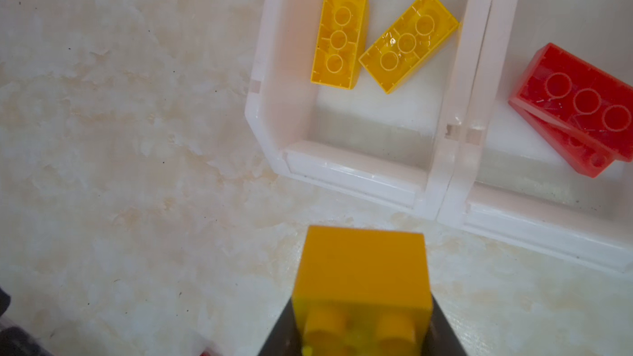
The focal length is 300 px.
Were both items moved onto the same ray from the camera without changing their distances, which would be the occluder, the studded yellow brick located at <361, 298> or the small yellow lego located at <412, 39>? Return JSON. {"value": "the studded yellow brick"}
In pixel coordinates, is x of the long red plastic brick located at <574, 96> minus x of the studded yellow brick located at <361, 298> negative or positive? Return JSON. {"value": "positive"}
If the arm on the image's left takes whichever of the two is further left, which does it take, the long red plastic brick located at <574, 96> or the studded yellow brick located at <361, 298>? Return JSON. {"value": "the studded yellow brick"}
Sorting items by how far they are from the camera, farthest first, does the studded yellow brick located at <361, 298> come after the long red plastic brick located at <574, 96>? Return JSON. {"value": "yes"}
